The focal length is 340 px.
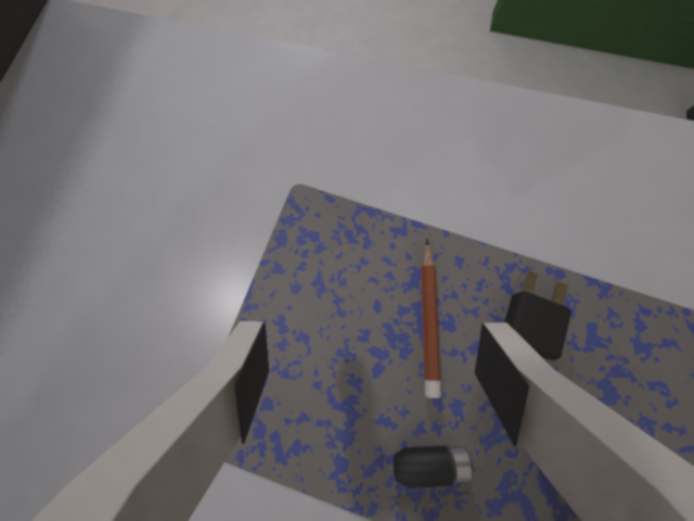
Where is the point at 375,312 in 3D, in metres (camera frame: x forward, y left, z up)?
(0.248, -0.021, -0.038)

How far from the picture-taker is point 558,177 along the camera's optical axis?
10.87 inches

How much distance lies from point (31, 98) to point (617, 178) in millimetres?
499

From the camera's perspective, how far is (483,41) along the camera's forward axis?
1.42 meters

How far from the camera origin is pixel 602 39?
4.457ft

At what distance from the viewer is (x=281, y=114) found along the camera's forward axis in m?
0.29

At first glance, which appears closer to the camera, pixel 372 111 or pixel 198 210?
pixel 198 210

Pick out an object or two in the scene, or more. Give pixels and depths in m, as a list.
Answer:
- plug [432,467]: 0.204 m
- pencil [429,326]: 0.236 m

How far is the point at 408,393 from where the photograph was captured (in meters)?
0.23

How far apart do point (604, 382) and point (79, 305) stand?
381 millimetres

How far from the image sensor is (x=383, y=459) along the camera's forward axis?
0.23m

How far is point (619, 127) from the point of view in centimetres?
28.8

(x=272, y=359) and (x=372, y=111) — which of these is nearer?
(x=272, y=359)

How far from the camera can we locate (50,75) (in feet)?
0.98

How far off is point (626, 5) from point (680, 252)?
5.019ft

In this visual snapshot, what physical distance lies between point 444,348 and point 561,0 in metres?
1.62

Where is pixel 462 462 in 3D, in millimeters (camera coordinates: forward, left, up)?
(207, -71, -124)

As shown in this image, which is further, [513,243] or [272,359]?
[513,243]
